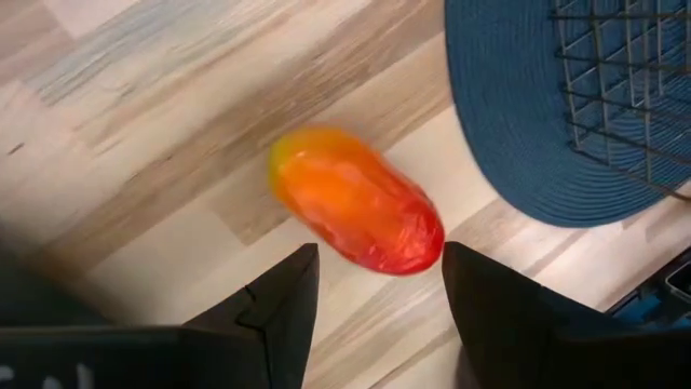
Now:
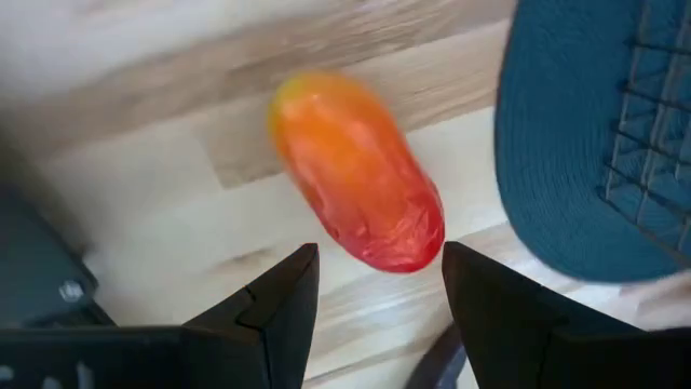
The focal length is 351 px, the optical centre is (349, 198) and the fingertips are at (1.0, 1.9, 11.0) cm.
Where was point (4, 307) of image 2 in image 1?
out of view
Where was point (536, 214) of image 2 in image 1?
[521, 182]
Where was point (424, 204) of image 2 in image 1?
[417, 211]
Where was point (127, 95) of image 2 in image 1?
[145, 196]
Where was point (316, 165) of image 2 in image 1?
[319, 207]
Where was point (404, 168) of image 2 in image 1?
[391, 186]
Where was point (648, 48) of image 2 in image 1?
[569, 19]
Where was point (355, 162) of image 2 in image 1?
[350, 195]
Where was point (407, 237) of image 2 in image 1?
[412, 242]
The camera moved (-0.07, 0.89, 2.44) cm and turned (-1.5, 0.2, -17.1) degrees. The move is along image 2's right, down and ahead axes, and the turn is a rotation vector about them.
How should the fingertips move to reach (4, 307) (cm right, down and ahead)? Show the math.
Match in image 1: out of view, so can't triangulate
Depth ≈ 16.4 cm
Right of the camera ≈ -16.3 cm
Down from the camera ≈ 5.2 cm
From the fingertips = (right, down, depth) - fingertips = (-16.3, 5.2, 16.4) - (1.0, 1.9, 11.0) = (-17.3, 3.3, 5.4) cm
Is that point where the fingertips would close? no
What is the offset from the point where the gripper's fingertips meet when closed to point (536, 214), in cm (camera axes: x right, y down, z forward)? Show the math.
Match in image 1: (521, 182)
Lens distortion: small
Corrected for the turn = (521, 182) rotated by (1.5, -0.2, 17.1) degrees = (518, 224)
Disparity in x = 518 - 536 = -18 px
Pixels from centre = 518 - 349 = 169 px
Depth = (focal length × move right - pixels from centre × move ahead) / disparity = (351 × (-0.07) - 169 × 2.44) / (-18) = (-24.57 - 412.36) / (-18) = -436.93 / (-18) = 24.3 cm
Right of the camera ≈ 13.1 cm
Down from the camera ≈ 1.1 cm
From the fingertips = (right, down, depth) - fingertips = (13.1, 1.1, 24.3) - (1.0, 1.9, 11.0) = (12.1, -0.8, 13.3) cm
Is that point where the fingertips would close? no
